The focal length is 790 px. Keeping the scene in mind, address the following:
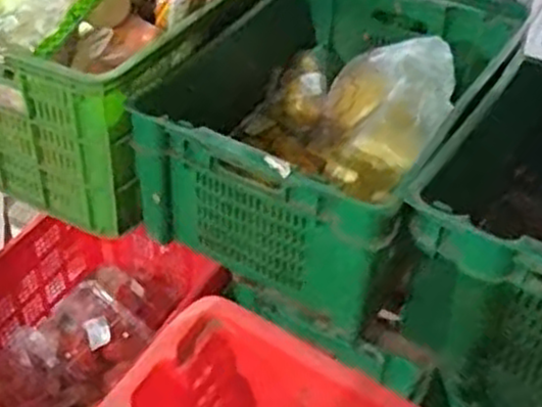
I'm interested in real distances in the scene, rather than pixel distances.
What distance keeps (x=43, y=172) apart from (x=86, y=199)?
8.1cm

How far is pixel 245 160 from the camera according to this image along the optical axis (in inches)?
40.06

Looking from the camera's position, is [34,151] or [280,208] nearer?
[280,208]

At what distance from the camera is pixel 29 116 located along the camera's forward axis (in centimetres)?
117.4

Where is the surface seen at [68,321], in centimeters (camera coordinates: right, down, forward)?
(-40.0, 23.3, 153.5)

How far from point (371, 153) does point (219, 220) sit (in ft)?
0.799

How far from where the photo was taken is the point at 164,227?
3.924ft

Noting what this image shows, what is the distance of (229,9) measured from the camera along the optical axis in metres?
1.282

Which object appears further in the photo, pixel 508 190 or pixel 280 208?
pixel 508 190

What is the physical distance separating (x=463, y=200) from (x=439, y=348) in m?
0.397

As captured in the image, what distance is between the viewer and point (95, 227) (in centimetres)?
123.9

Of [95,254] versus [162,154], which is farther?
[95,254]

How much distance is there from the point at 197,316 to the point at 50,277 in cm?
114.1

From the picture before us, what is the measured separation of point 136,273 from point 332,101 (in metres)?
0.736

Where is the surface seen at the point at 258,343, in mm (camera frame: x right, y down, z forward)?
(-13, 115, 675)

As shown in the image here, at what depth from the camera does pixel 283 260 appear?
44.39 inches

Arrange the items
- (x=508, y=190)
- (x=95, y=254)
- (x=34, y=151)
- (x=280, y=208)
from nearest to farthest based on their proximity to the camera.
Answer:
1. (x=280, y=208)
2. (x=34, y=151)
3. (x=508, y=190)
4. (x=95, y=254)

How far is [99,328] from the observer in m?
1.502

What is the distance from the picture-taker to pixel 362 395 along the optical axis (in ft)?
2.137

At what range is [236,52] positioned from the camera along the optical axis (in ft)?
4.212

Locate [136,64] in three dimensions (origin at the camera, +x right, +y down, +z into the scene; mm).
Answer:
(-193, -197, 1097)

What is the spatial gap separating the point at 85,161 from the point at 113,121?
89 millimetres

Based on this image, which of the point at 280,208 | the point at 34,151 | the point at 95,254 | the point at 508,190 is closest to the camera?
the point at 280,208
